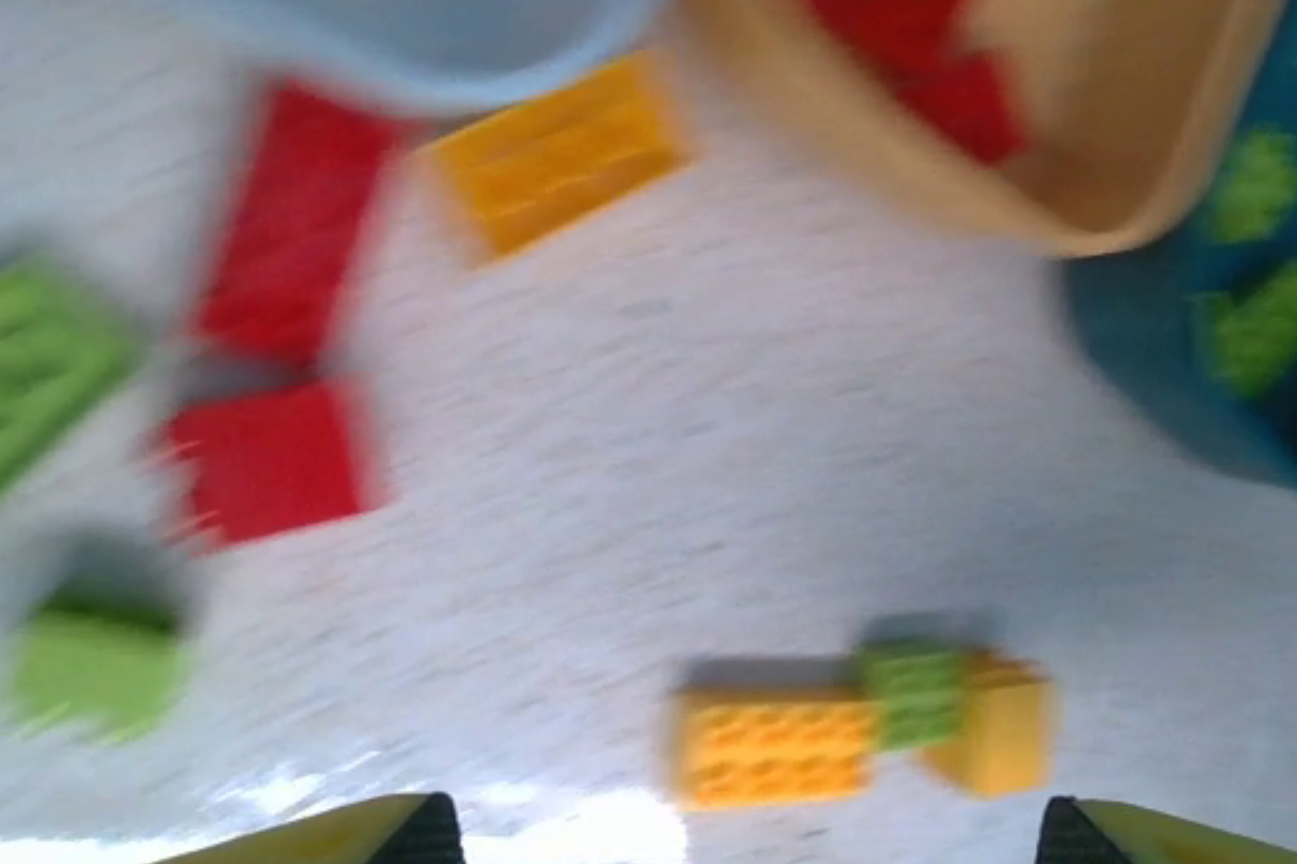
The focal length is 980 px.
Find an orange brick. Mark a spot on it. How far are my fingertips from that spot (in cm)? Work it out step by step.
Where the fingertips would meet: at (749, 847), depth ≈ 9.3 cm
Orange brick: at (557, 149), depth ≈ 24.3 cm
Forward = object depth − fingertip depth = 24.3 − 9.3 = 15.0 cm
Right of the fingertips ≈ -4.6 cm
Down from the fingertips ≈ -11.9 cm
Straight-line distance = √(forward² + right² + down²) = √(15.0² + (-4.6)² + (-11.9)²) = 19.7 cm
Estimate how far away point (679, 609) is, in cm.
29.9
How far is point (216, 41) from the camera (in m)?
0.225
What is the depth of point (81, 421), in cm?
21.6
